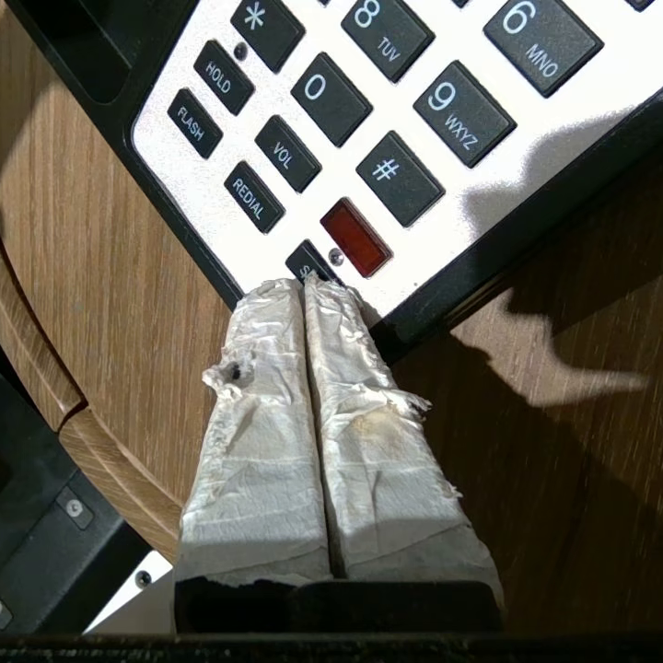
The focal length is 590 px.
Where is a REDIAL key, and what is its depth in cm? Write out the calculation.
Position in the image: (253, 197)
Opposite edges: (232, 171), (274, 224)
Apparent size = sqrt((274 - 232)**2 + (224 - 171)**2) = 68 px
True size ~ 1.5 cm
Depth = focal length * true size / apparent size = 590 * 1.5 / 68 = 13.0 cm
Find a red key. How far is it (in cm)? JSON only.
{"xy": [356, 238], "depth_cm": 11.7}
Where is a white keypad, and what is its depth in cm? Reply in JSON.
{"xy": [461, 197], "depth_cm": 10.3}
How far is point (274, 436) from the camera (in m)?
0.084
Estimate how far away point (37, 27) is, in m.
0.157
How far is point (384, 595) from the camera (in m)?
0.065
